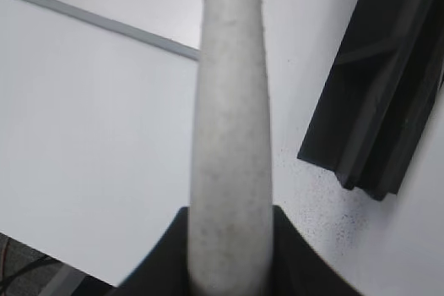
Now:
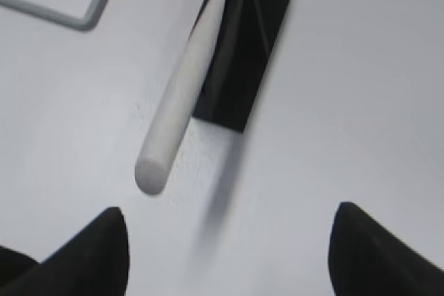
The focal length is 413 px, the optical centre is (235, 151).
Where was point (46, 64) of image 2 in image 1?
[174, 112]
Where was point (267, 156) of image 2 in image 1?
[427, 227]
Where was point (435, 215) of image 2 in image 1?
out of view
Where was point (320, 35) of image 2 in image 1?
out of view
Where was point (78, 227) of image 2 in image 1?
hidden
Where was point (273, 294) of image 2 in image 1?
out of view
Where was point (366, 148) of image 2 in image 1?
out of view
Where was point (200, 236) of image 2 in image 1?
out of view
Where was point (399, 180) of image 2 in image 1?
out of view
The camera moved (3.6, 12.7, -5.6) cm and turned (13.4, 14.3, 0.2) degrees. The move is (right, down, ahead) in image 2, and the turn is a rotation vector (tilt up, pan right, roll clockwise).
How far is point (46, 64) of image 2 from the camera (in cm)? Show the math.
Same point in image 1: (174, 112)
Lens distortion: small
Corrected for the turn = (174, 112) rotated by (-13.4, -14.3, -0.2) degrees = (61, 211)
Shift in y = 211 - 64 = 147 px
Pixels from centre = 211 - 151 = 60 px
Depth = (focal length * move down - pixels from centre * move ahead) / shift = (413 * 12.7 - 60 * (-5.6)) / 147 = (5245.1 - (-336)) / 147 = 5581.1 / 147 = 38.0 cm
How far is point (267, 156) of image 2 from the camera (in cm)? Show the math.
Same point in image 1: (427, 227)
Lens distortion: small
Corrected for the turn = (427, 227) rotated by (-13.4, -14.3, -0.2) degrees = (321, 322)
Shift in y = 322 - 156 = 166 px
Pixels from centre = 322 - 151 = 171 px
Depth = (focal length * move down - pixels from centre * move ahead) / shift = (413 * 12.7 - 171 * (-5.6)) / 166 = (5245.1 - (-957.6)) / 166 = 6202.7 / 166 = 37.4 cm
